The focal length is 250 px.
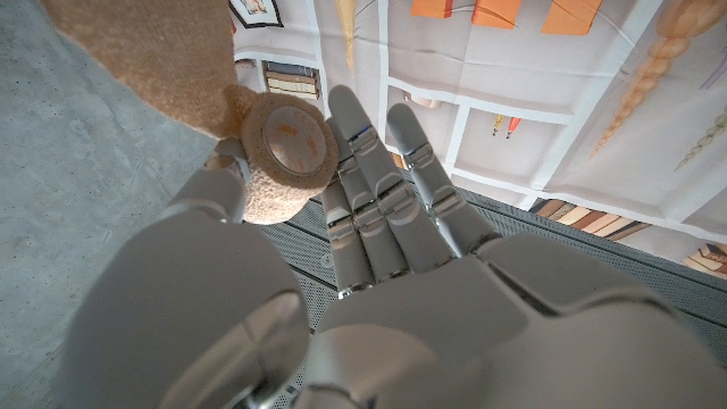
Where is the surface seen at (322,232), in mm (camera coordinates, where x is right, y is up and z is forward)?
(-196, -107, 1369)

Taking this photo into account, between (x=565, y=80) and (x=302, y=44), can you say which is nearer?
(x=565, y=80)

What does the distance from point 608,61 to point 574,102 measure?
59mm

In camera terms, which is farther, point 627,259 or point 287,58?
point 627,259

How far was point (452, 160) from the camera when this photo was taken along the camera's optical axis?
1.897ft

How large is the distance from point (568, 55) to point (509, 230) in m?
1.210

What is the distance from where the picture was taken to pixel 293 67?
0.621 meters

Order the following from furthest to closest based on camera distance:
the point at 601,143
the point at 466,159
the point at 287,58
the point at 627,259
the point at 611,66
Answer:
the point at 627,259 → the point at 287,58 → the point at 466,159 → the point at 601,143 → the point at 611,66

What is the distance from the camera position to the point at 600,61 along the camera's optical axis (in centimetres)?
36.5

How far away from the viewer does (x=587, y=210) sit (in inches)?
19.97

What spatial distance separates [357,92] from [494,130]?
300 mm

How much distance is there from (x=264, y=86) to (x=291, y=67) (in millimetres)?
122

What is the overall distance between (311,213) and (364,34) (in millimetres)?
1041

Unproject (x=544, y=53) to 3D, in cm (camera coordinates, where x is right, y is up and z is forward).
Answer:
(28.6, 22.1, 38.8)

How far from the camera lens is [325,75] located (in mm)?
593

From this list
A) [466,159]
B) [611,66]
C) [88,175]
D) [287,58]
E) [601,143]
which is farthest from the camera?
[88,175]

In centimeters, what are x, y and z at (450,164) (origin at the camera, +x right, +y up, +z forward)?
(21.4, 9.9, 58.7)

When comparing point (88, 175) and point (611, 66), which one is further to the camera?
point (88, 175)

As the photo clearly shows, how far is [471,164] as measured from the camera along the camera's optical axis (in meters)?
0.562

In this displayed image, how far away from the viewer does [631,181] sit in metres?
0.440

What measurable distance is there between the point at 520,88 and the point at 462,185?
0.225 m

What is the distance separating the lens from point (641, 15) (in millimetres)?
321

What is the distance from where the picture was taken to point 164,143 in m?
0.948
